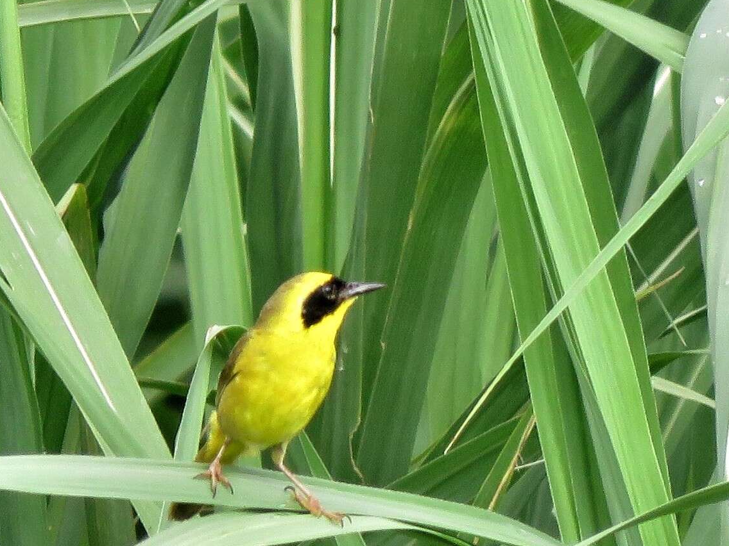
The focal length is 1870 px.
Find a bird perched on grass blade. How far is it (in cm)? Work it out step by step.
Location: (279, 380)
Edges: (187, 517), (329, 273)
Span in pixels = sqrt((329 - 187)**2 + (517 - 273)**2) = 282 px
Actual span ~ 10.3 cm
Distance = focal length * actual span / span in pixels = 1870 * 10.3 / 282 = 68.3 cm
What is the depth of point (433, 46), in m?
0.635
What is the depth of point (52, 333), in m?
0.559
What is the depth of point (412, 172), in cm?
63.4
